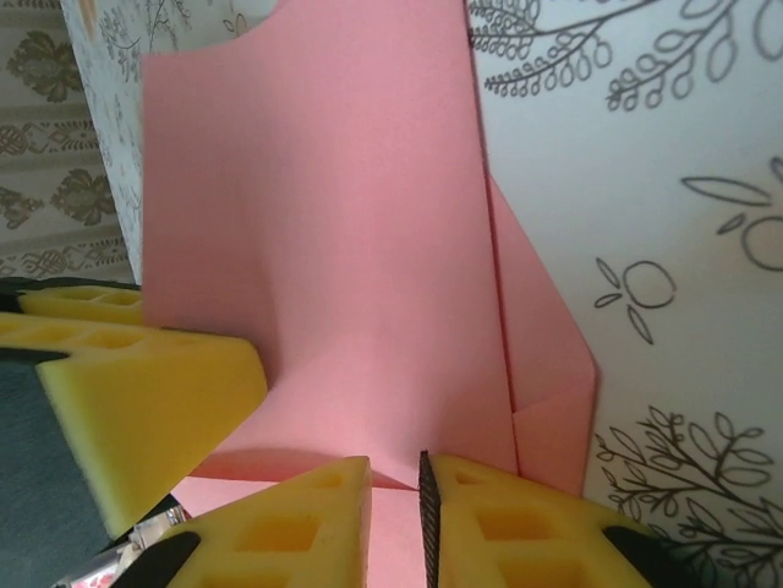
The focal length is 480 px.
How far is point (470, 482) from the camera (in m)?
0.077
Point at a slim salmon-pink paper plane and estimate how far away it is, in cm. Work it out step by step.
Location: (330, 226)
Edges: (241, 37), (416, 516)
Span in pixels = sqrt((416 - 241)**2 + (516 - 37)**2) = 510 px
True span ~ 11.1 cm
Distance = focal length * true span / span in pixels = 480 * 11.1 / 510 = 10.4 cm
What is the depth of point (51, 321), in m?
0.104
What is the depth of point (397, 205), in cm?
8.3
